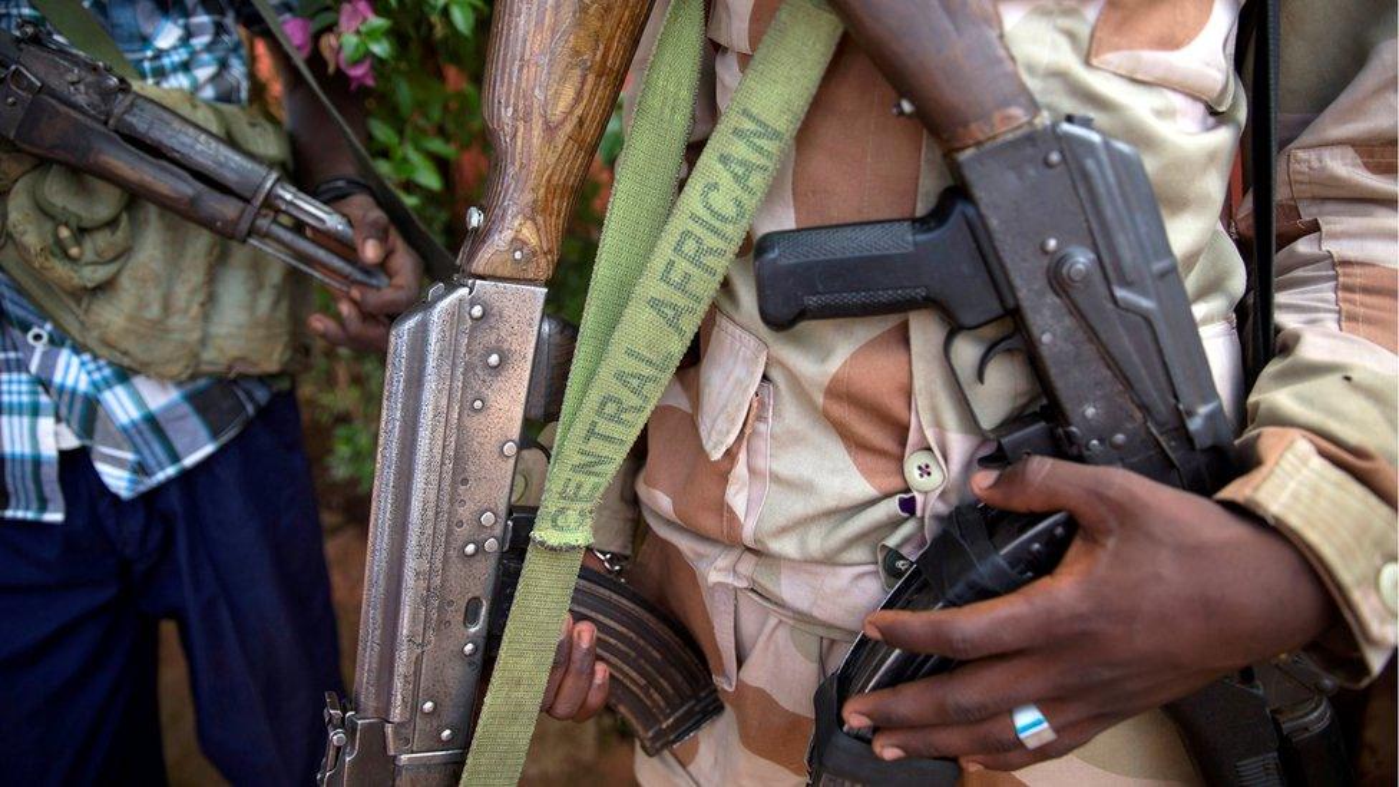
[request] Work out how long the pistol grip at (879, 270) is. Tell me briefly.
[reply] It comes to about 0.095m.
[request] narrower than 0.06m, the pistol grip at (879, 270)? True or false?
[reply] true
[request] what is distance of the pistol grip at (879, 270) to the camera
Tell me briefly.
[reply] Roughly 0.629m.
